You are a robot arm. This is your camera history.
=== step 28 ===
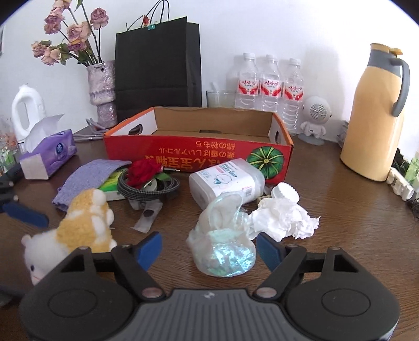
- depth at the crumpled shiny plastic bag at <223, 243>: 15 cm
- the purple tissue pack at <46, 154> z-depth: 30 cm
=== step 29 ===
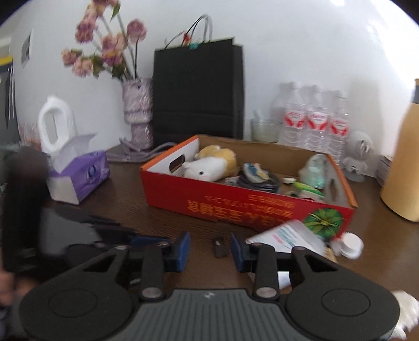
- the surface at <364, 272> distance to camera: 19 cm
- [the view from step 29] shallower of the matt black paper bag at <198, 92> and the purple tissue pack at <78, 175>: the purple tissue pack
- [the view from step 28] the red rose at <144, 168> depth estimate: 26 cm
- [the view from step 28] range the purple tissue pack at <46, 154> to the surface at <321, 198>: 54 cm
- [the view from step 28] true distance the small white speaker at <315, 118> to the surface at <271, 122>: 13 cm
